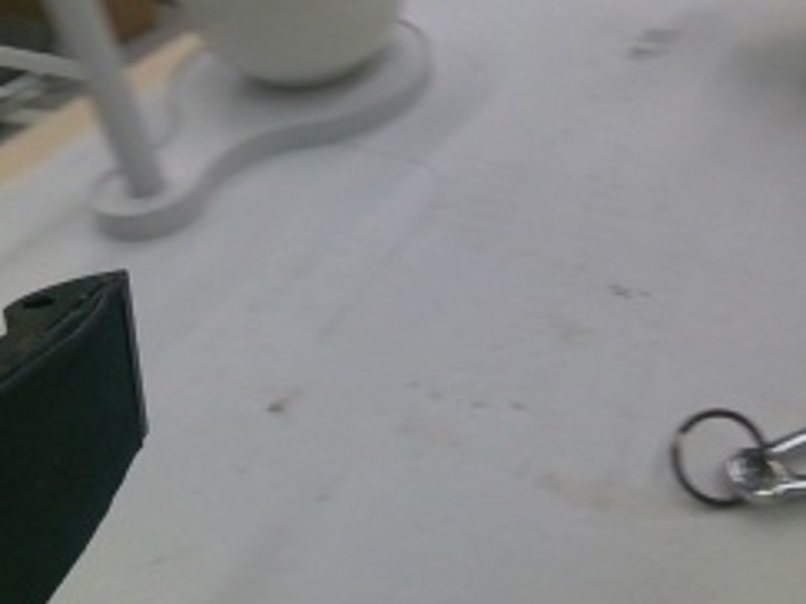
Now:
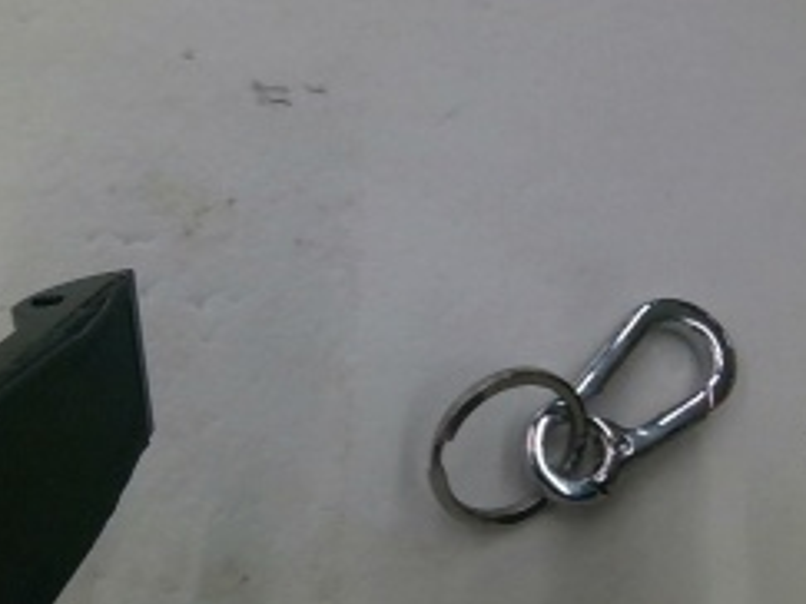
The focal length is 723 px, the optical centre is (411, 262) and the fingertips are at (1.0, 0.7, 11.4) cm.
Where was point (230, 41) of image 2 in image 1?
[604, 266]
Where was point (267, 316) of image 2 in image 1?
[596, 381]
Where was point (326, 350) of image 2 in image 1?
[625, 403]
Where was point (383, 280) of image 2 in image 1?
[663, 380]
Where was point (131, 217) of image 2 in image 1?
[534, 324]
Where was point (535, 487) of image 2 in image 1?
[733, 493]
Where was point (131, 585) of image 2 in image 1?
[498, 469]
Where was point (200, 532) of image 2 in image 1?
[538, 459]
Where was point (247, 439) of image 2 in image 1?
[572, 428]
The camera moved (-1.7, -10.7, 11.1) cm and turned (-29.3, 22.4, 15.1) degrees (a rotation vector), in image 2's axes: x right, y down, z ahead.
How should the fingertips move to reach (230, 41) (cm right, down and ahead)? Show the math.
Match in image 1: (604, 266)
Lens distortion: small
With the camera's turn undone = (604, 266) rotated by (29.3, -22.4, -15.1) degrees = (259, -154)
Disparity in y = -154 - 41 = -195 px
Pixels from centre = -154 - 262 = -416 px
Depth = (focal length * move down - pixels from centre * move ahead) / disparity = (723 * (-10.7) - (-416) * 11.1) / (-195) = (-7736.1 - (-4617.6)) / (-195) = -3118.5 / (-195) = 16.0 cm
Right of the camera = (x - centre x) * depth / focal length = (230 - 411) * 16.0 / 723 = -4.0 cm
Down from the camera = (y - centre y) * depth / focal length = (41 - 262) * 16.0 / 723 = -4.9 cm
Offset = (right, down, depth) - fingertips = (-4.0, -4.9, 16.0) - (1.0, 0.7, 11.4) = (-5.0, -5.6, 4.6) cm
Between the fingers? no
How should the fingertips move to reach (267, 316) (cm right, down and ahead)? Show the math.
Match in image 1: (596, 381)
Lens distortion: small
With the camera's turn undone = (596, 381) rotated by (29.3, -22.4, -15.1) degrees = (282, -16)
Disparity in y = -16 - 316 = -332 px
Pixels from centre = -16 - 262 = -278 px
Depth = (focal length * move down - pixels from centre * move ahead) / disparity = (723 * (-10.7) - (-278) * 11.1) / (-332) = (-7736.1 - (-3085.8)) / (-332) = -4650.3 / (-332) = 14.0 cm
Right of the camera = (x - centre x) * depth / focal length = (267 - 411) * 14.0 / 723 = -2.8 cm
Down from the camera = (y - centre y) * depth / focal length = (316 - 262) * 14.0 / 723 = 1.0 cm
Offset = (right, down, depth) - fingertips = (-2.8, 1.0, 14.0) - (1.0, 0.7, 11.4) = (-3.8, 0.3, 2.6) cm
Between the fingers? no
